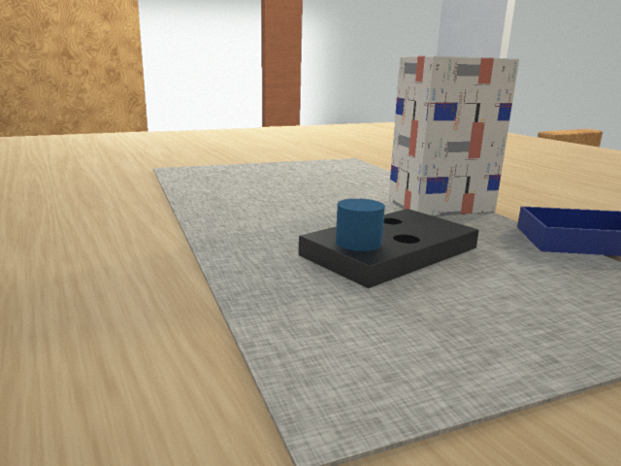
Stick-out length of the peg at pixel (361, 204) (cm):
2.5 centimetres
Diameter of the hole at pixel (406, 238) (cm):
1.7 centimetres
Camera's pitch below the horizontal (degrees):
19 deg
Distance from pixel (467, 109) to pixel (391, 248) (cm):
16.0 centimetres
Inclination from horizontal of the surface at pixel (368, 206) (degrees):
1 deg
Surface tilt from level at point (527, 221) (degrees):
90 deg
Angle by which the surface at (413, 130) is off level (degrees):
90 deg
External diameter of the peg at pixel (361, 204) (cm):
2.9 centimetres
